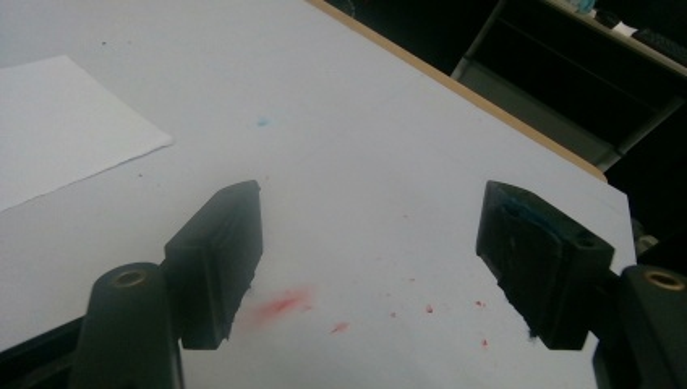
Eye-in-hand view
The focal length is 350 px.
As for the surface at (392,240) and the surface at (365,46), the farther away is the surface at (365,46).
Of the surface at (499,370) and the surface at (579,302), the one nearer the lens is the surface at (579,302).
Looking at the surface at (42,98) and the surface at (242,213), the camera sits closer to the surface at (242,213).
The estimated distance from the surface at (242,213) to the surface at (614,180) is 73.1 in.
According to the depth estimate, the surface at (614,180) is 59.2 in from the camera.
